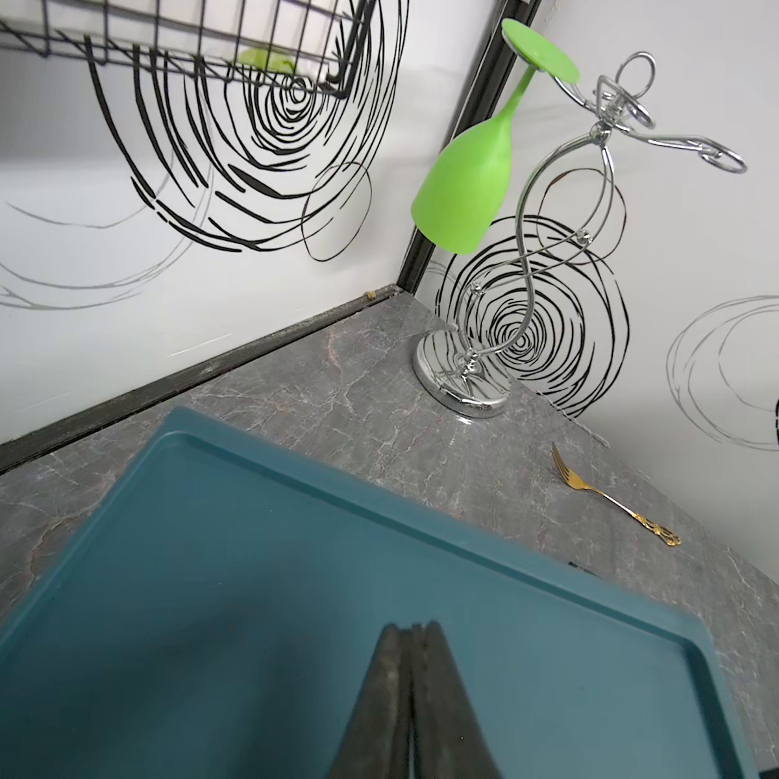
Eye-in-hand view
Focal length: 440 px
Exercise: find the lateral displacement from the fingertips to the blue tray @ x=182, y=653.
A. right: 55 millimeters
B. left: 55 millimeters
B.
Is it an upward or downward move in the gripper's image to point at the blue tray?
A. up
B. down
B.
